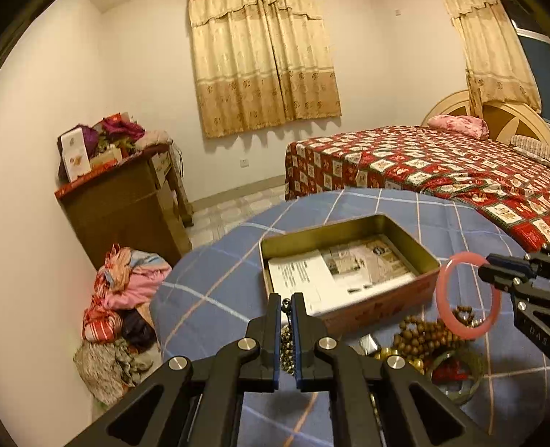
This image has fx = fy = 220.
In camera coordinates, the surface at (x=445, y=180) has a depth of 50 centimeters.
Looking through the camera, the surface at (x=404, y=247) is about 27 centimeters away.
Looking at the surface at (x=310, y=211) and the surface at (x=343, y=124), the camera sits closer to the surface at (x=310, y=211).
The camera is separated from the surface at (x=155, y=89) by 163 centimeters.
The range from the camera to the surface at (x=410, y=340) is 15 centimeters.
The segment joining the surface at (x=404, y=247) and the surface at (x=310, y=211) has a length of 21 centimeters.
Measured in 3D, the distance from the surface at (x=152, y=141) to the surface at (x=155, y=89) is 88 centimeters.
The distance between the camera and the surface at (x=152, y=141) comes out to 127 centimeters.
